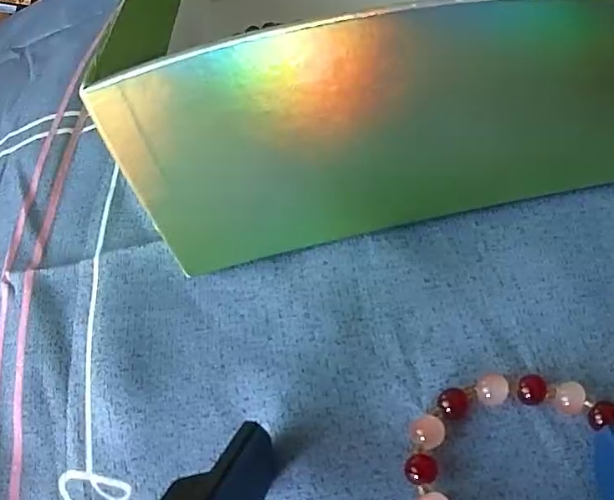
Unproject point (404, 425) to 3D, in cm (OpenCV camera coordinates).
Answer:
(2.3, 4.3, 11.9)

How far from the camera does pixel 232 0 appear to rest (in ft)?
0.884

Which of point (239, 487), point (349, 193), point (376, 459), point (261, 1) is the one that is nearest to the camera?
point (239, 487)

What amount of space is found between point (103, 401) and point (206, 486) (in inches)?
2.65

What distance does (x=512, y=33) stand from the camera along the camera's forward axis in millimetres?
101

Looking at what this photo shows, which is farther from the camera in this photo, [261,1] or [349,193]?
[261,1]

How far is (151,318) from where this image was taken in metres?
0.154

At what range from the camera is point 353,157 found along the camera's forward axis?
12.7 centimetres

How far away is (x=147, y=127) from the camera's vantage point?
4.37 inches

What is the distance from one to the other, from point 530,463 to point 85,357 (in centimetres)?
13.3

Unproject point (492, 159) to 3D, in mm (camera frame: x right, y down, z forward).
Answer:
(50, -25, 133)

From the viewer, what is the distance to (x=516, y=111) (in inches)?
4.73

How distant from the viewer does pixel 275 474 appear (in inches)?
4.64

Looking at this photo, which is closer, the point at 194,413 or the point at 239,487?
the point at 239,487

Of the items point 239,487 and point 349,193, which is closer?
point 239,487

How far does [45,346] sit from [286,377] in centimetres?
8.8

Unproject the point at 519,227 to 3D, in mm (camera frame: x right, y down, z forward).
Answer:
(64, -8, 146)

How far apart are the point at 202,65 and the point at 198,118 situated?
0.045ft

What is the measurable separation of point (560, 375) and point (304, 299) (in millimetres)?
73

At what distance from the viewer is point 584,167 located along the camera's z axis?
0.139m

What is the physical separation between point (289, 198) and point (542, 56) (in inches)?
2.88

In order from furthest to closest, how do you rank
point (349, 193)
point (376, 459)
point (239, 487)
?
point (349, 193), point (376, 459), point (239, 487)

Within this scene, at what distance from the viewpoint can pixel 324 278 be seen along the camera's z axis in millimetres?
149
